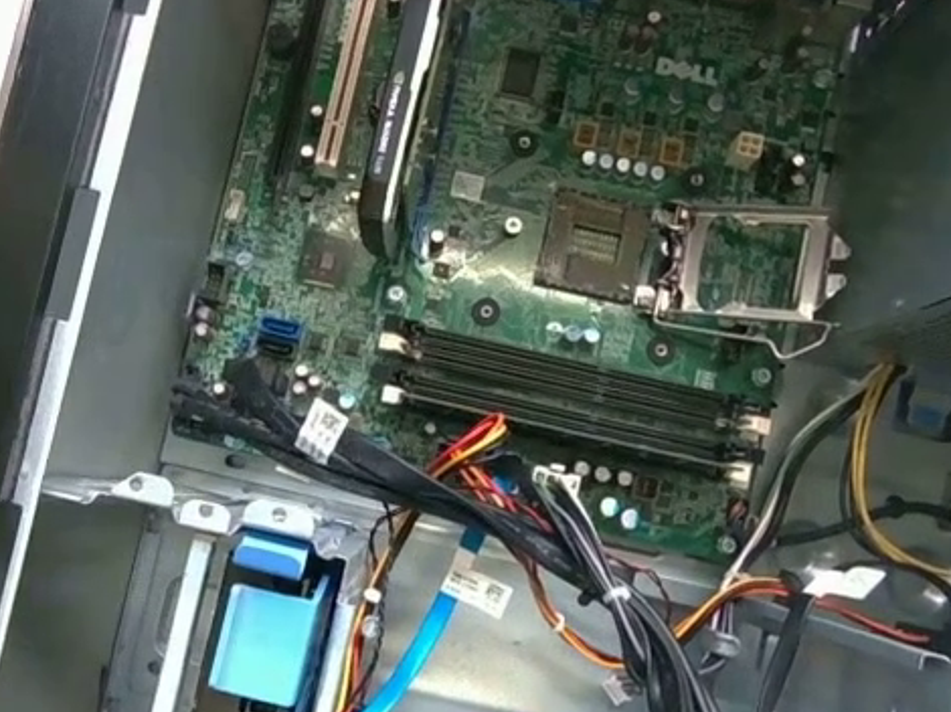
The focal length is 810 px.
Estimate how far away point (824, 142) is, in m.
0.34
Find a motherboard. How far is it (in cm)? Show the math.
Pixel: (527, 181)
Opposite edges: (238, 142), (826, 296)
Size in the image = sqrt((826 - 238)**2 + (296 - 142)**2) = 608 px
True size ~ 25.0 cm
Distance from the camera = focal length * true size / size in the image = 810 * 25.0 / 608 = 33.3 cm
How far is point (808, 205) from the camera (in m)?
0.34
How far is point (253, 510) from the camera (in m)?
0.20
